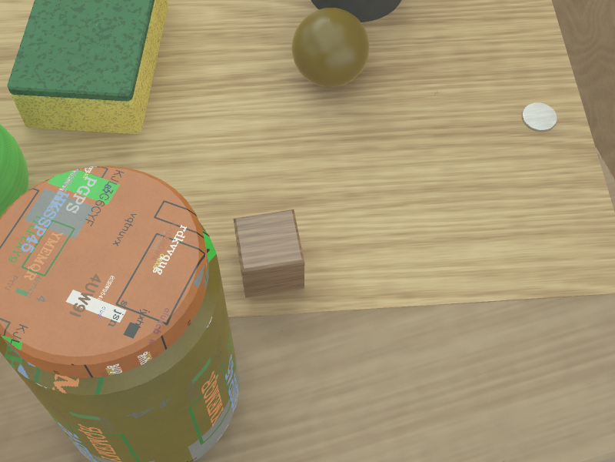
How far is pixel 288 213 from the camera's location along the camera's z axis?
0.404 metres

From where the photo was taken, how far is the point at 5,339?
26.6 cm

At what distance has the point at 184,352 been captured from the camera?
28.2 centimetres

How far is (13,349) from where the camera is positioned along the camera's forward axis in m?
0.271

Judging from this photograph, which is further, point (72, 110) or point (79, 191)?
point (72, 110)

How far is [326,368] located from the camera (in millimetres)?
396

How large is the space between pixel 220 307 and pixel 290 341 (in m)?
0.108

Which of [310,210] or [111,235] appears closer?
[111,235]

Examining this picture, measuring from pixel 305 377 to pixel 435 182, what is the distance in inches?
5.05

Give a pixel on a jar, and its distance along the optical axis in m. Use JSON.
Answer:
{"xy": [118, 315], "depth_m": 0.267}

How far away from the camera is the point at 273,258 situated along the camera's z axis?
0.391 meters

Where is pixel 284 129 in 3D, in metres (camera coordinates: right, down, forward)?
(-0.012, -0.055, 0.465)

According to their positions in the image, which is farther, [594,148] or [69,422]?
[594,148]

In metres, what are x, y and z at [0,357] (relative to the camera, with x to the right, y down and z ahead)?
(-0.144, 0.059, 0.398)

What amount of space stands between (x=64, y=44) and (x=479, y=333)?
10.27 inches

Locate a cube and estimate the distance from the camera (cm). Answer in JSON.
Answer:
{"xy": [270, 253], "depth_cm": 39.3}

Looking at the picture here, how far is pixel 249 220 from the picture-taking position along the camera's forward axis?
0.402m

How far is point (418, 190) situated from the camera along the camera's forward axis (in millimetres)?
446

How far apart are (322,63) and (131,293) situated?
0.219m
